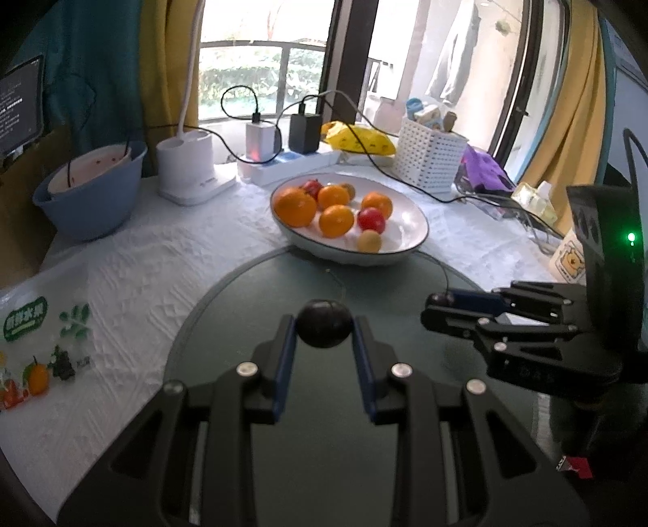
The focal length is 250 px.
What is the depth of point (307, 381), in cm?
15.0
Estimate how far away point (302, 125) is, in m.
0.36
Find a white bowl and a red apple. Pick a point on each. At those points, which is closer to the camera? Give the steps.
White bowl: pixel (408, 227), depth ≈ 27.9 cm
Red apple: pixel (369, 218), depth ≈ 25.1 cm
Depths: 25.1 < 27.9
Closer: red apple
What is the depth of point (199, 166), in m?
0.30
